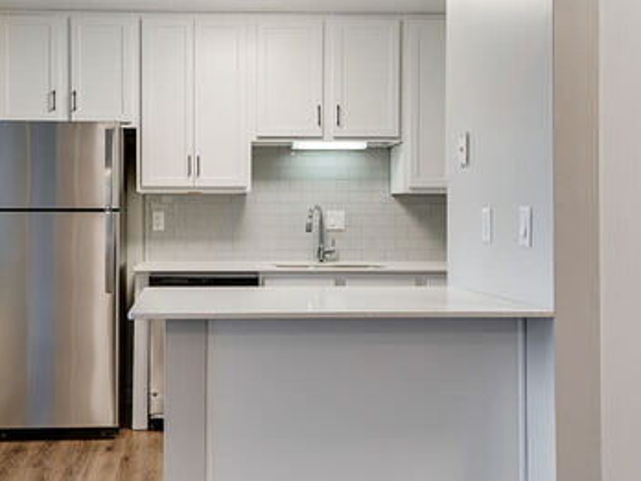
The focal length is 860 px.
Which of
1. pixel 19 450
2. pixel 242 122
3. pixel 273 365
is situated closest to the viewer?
pixel 273 365

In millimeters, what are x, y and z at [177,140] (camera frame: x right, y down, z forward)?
(-808, -563, 4808)

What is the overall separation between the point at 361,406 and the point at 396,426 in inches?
4.6

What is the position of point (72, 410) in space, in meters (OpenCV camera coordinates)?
(-1.28, 0.88, 4.34)

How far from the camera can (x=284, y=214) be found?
5300 millimetres

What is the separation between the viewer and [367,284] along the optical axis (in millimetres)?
4805

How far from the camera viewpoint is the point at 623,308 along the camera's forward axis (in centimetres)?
243

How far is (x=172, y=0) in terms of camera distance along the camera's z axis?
4.58 meters

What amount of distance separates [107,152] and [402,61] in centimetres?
178

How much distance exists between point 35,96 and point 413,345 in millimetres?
2971

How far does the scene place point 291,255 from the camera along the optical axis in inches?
209

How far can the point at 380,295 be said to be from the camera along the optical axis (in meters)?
2.89

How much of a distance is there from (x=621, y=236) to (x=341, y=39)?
112 inches

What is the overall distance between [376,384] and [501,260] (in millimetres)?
586

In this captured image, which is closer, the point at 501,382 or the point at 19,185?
the point at 501,382

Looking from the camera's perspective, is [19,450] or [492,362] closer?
[492,362]

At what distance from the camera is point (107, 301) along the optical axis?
439cm

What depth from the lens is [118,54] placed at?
15.5 feet

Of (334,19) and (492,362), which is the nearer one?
(492,362)

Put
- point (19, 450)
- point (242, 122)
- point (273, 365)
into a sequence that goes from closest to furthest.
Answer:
1. point (273, 365)
2. point (19, 450)
3. point (242, 122)

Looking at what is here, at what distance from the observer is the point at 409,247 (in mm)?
5394

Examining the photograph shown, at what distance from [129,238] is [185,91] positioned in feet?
3.22

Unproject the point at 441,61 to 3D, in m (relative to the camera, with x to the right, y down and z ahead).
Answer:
(0.68, -1.02, 5.03)
